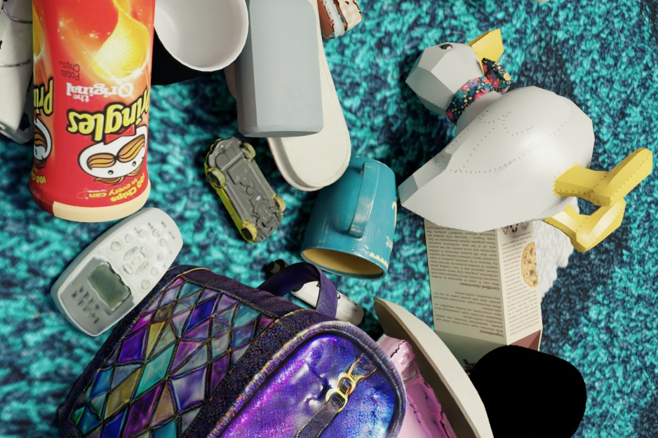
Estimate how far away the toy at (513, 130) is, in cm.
65.2
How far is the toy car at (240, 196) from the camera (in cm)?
58.5
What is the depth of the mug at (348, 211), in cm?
61.6
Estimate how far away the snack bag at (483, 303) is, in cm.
73.8
